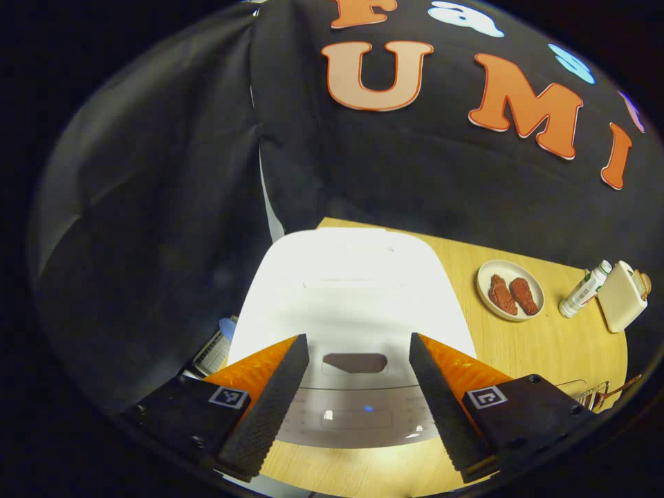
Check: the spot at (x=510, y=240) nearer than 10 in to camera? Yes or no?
no

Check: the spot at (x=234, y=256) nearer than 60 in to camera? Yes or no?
yes

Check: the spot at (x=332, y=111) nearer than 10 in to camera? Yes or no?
no

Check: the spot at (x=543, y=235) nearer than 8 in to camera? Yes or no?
no

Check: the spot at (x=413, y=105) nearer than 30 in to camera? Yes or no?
yes

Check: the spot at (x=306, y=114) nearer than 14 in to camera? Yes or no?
no

